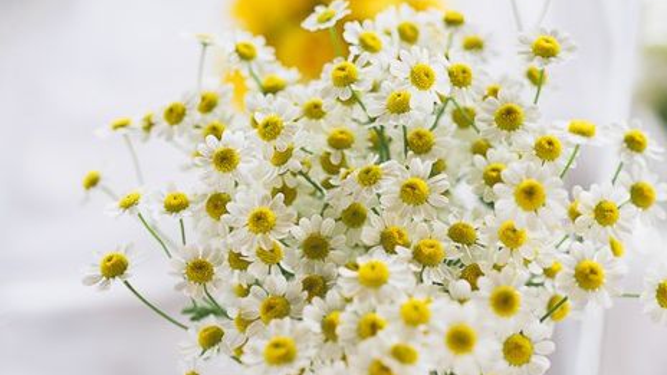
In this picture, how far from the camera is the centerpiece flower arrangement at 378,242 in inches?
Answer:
13.4 in.
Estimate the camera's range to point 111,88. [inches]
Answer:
27.8 in.
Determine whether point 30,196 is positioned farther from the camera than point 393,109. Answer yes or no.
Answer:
Yes.
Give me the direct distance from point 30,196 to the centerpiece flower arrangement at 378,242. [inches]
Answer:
14.3 in.
